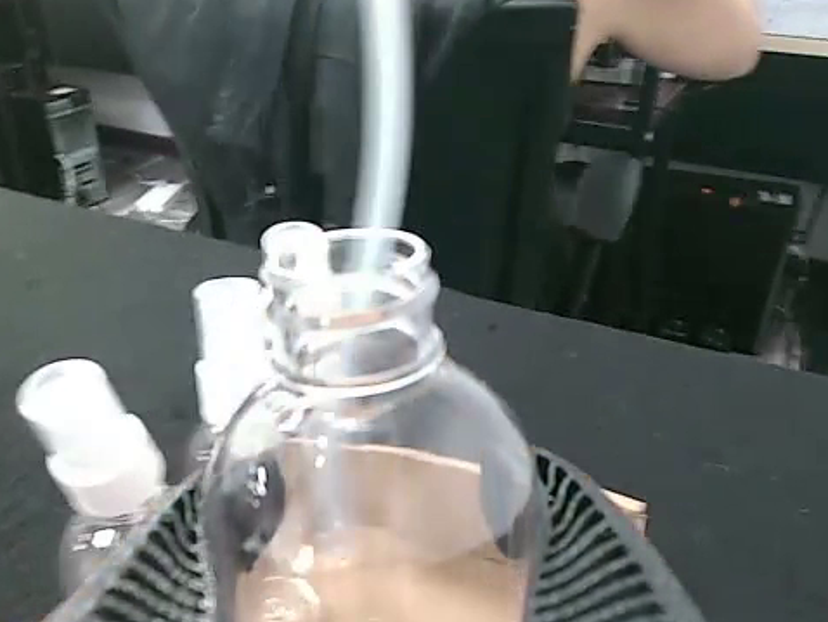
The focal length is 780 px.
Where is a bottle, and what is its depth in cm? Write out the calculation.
Pixel: (106, 465)
Opposite edges: (54, 480), (159, 453)
Size in pixels = √((159 - 54)² + (480 - 453)²) = 108 px
Physical size ≈ 2.7 cm
Depth = focal length × physical size / size in pixels = 780 × 2.7 / 108 = 19.5 cm
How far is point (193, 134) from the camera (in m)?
0.69
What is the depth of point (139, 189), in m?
2.08
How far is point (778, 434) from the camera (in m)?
0.37
